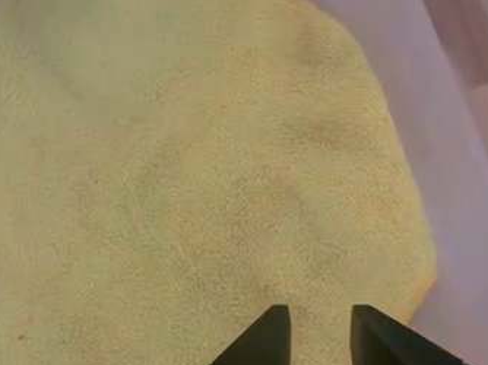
Input: Are the gripper fingertips closer than 7.7 centimeters to the towel at pixel 174,191? Reply YES or NO.
Output: NO
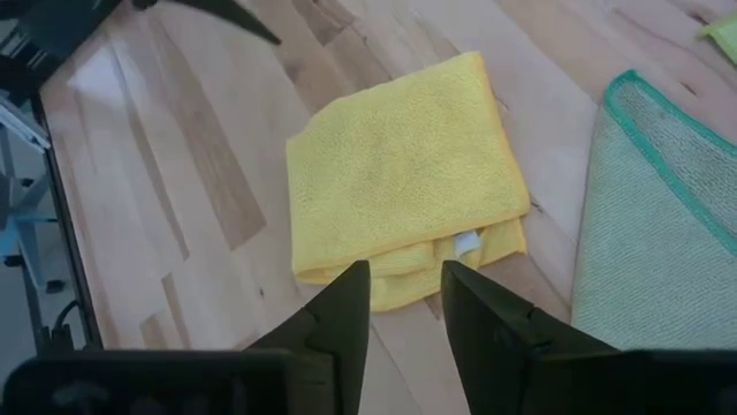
Input: Are the gripper fingertips closer than 40 centimeters to the white tag? Reply YES or NO.
Output: YES
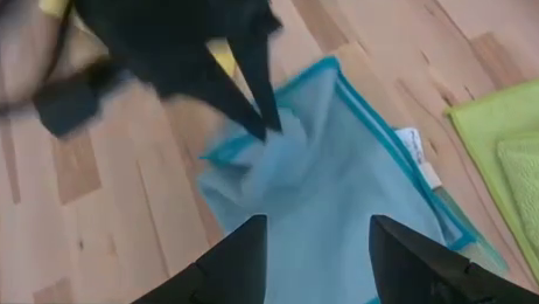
Input: Are the gripper fingertips closer than 40 centimeters to the light blue towel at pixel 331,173? Reply YES or NO.
Output: YES
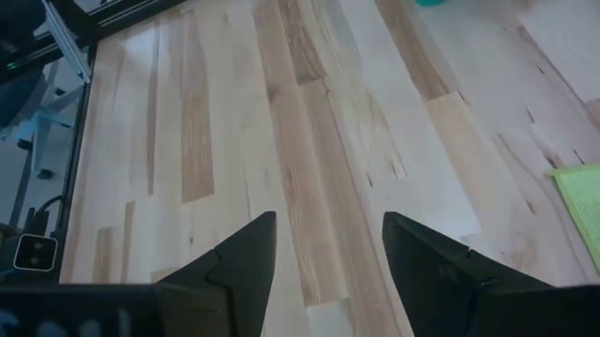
Input: Are the gripper fingertips closer than 20 centimeters to the lime towel at pixel 577,179? Reply YES or NO.
Output: NO
